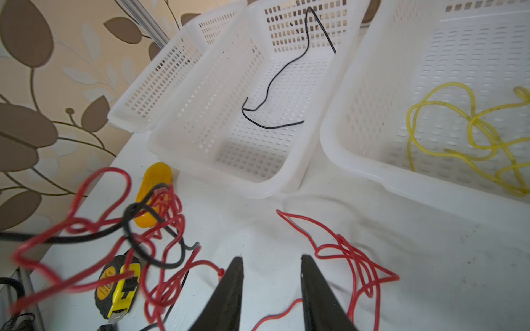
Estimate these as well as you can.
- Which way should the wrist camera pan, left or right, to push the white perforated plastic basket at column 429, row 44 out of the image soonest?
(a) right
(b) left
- (b)
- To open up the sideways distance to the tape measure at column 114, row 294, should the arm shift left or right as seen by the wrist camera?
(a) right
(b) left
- (a)
